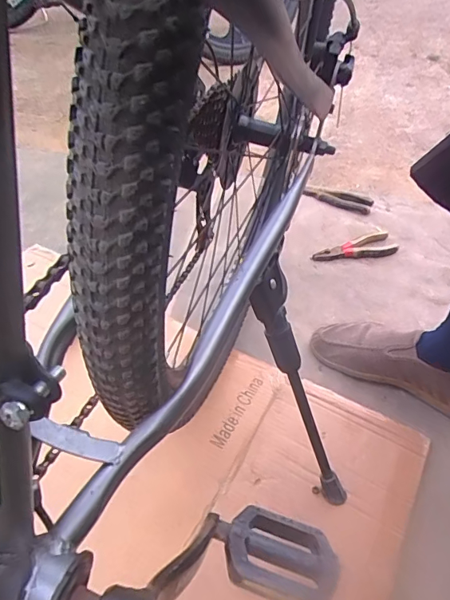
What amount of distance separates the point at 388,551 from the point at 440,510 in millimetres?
119

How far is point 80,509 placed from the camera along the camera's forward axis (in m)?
0.239

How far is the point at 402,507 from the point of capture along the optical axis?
527mm

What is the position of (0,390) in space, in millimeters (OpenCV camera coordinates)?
(-74, 30, 148)

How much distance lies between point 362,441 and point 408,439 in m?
0.062

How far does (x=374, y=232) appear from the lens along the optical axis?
89.6 cm

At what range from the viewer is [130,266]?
217mm

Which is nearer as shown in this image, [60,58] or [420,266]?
[420,266]

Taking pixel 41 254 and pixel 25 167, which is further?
pixel 25 167

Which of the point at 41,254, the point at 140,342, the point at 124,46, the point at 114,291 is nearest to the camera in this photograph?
the point at 124,46

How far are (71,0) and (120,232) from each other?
0.381 ft

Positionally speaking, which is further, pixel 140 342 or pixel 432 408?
pixel 432 408

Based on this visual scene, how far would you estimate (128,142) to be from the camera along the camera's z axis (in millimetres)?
187

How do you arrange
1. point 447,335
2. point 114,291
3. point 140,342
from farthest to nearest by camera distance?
point 447,335 → point 140,342 → point 114,291

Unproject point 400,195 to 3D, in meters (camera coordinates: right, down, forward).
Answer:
(0.390, -0.234, 1.005)

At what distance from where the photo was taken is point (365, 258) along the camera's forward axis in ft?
2.776

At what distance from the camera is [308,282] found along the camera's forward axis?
2.607 ft

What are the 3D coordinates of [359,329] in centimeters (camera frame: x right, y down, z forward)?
(20.1, 4.5, 67.3)

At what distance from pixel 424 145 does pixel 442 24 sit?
1010mm

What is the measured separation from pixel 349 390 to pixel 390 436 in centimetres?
8.9

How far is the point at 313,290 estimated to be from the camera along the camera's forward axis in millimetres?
785

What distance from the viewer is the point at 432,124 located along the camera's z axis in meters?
1.249

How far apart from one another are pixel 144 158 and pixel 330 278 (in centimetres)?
65.4
